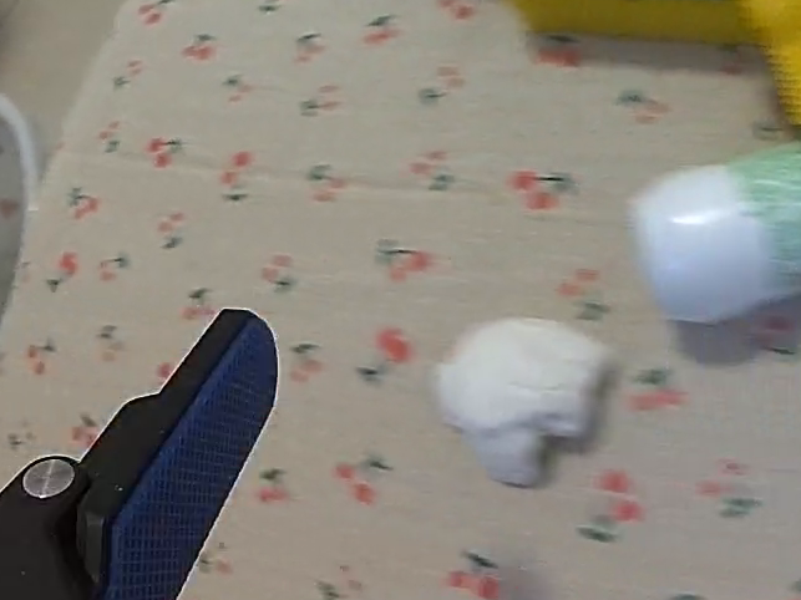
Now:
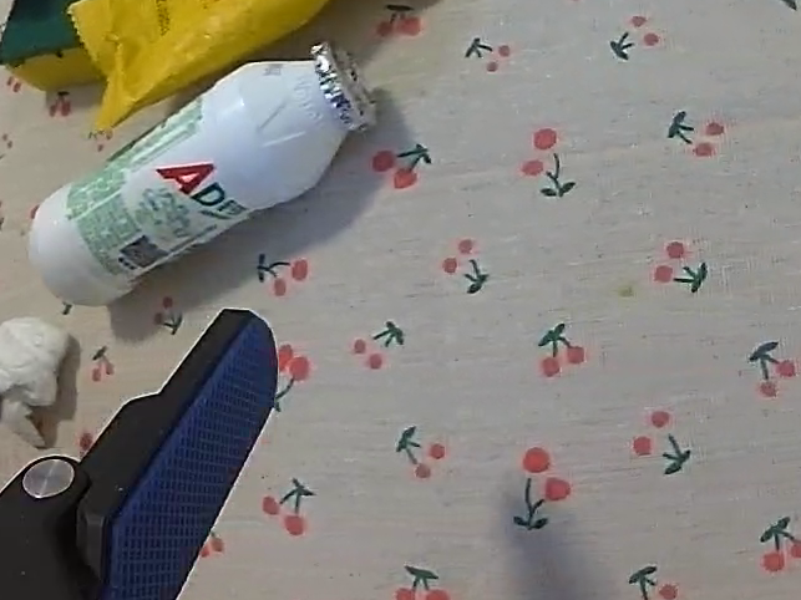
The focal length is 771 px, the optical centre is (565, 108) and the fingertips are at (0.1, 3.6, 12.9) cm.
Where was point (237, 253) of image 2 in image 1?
out of view
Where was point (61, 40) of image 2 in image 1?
out of view
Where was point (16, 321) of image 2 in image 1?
[526, 324]
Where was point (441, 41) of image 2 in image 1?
out of view
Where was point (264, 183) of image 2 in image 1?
out of view
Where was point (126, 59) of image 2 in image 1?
out of view
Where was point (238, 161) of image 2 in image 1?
out of view
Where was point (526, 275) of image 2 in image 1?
out of view
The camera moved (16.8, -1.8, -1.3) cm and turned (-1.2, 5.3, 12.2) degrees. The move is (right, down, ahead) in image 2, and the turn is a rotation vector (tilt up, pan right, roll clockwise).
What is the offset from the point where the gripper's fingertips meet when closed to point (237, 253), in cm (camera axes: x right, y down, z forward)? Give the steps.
Match in image 1: out of view, so can't triangulate
Depth by eye: about 20.6 cm
Right of the camera: about -9.5 cm
Down from the camera: about 4.2 cm
Offset = (right, down, depth) - fingertips = (-9.5, 4.2, 20.6) - (0.1, 3.6, 12.9) = (-9.6, 0.6, 7.7) cm
Is that point where the fingertips would close? no
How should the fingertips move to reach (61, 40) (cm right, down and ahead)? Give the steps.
Match in image 1: out of view, so can't triangulate
Depth by eye: about 22.5 cm
Right of the camera: about -17.5 cm
Down from the camera: about -2.4 cm
Offset = (right, down, depth) - fingertips = (-17.5, -2.4, 22.5) - (0.1, 3.6, 12.9) = (-17.6, -6.0, 9.6) cm
Is that point where the fingertips would close? no
